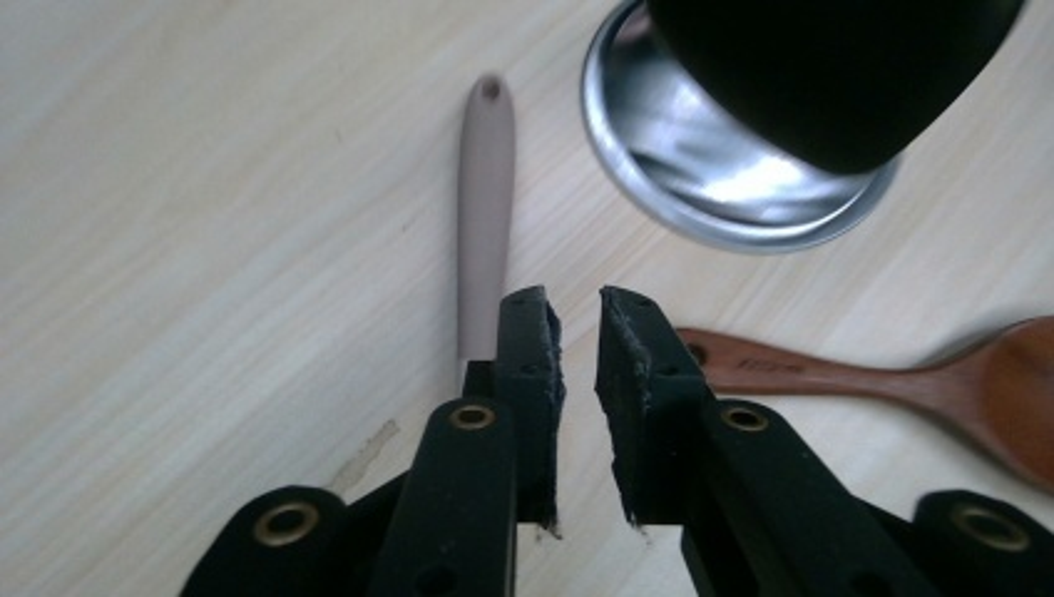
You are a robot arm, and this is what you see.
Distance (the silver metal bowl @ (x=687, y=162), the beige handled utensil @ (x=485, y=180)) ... 84 millimeters
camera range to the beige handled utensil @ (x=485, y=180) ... 218 millimeters
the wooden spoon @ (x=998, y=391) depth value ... 197 millimeters
